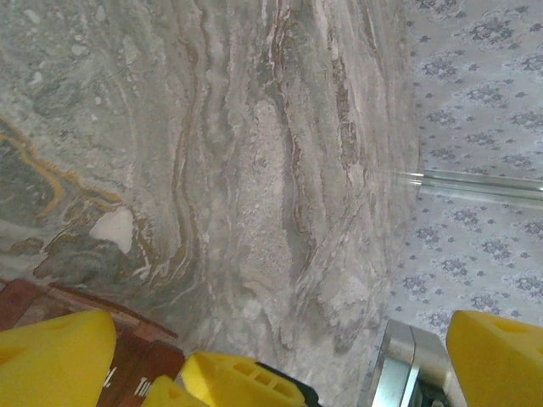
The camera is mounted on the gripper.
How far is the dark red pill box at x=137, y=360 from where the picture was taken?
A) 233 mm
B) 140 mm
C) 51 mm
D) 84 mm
B

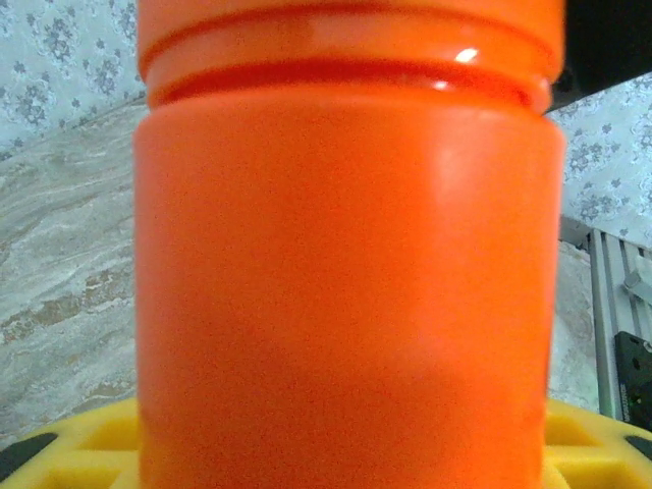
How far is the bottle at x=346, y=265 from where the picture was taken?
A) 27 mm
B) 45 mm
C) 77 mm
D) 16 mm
B

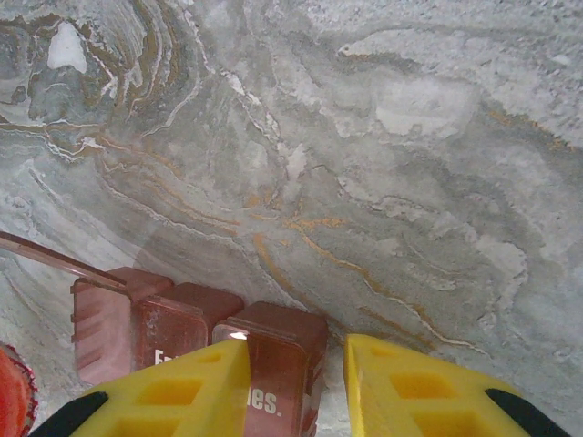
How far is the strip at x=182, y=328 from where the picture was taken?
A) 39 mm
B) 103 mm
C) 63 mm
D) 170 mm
B

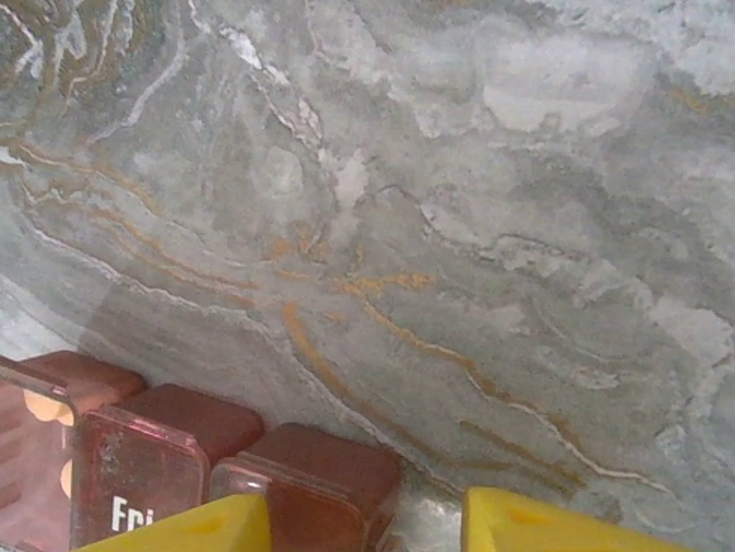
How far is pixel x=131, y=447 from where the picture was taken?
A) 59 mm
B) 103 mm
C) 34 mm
B

